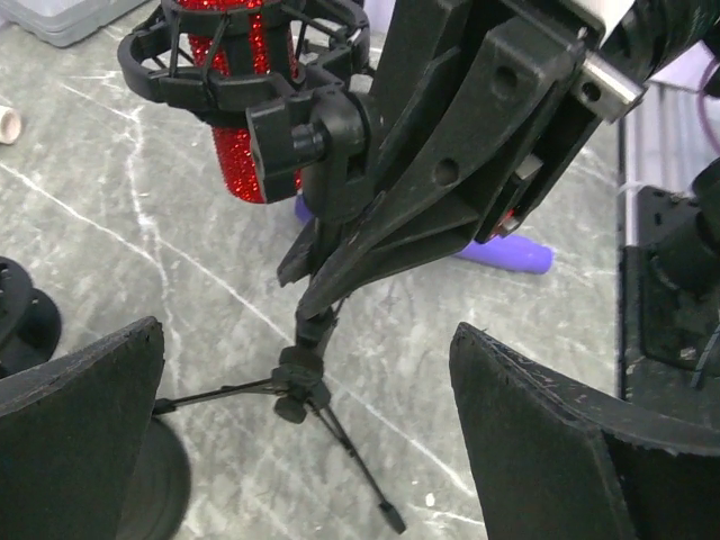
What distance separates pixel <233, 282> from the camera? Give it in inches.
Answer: Roughly 16.3 in.
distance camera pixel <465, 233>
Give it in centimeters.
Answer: Roughly 20.8 cm from the viewpoint.
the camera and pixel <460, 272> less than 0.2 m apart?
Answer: no
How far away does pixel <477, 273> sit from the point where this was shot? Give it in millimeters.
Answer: Pixel <477, 273> sits about 455 mm away.
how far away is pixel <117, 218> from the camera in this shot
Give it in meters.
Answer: Close to 0.426 m.
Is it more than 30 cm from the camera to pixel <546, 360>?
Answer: yes
